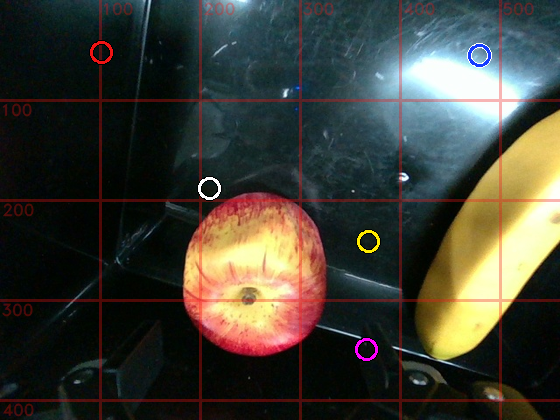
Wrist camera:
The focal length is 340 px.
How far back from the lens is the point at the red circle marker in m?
About 0.149m.
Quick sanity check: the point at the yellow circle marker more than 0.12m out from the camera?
yes
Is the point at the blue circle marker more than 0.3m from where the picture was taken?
no
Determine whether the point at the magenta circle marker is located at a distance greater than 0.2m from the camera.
no
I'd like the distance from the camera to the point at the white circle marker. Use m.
About 0.198m from the camera.
